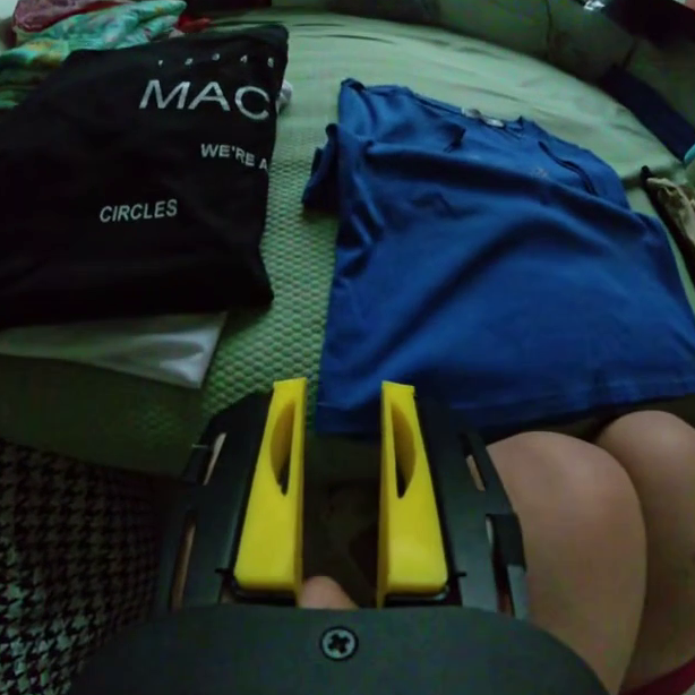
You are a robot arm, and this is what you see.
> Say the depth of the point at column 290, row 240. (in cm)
Approximately 32 cm.
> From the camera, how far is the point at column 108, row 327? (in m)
Close to 0.23 m.
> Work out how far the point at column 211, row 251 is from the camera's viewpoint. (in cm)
It's about 25 cm away.
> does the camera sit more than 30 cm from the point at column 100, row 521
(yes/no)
Yes
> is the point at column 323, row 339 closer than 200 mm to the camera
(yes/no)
No
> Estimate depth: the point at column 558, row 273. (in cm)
Somewhere near 33 cm.
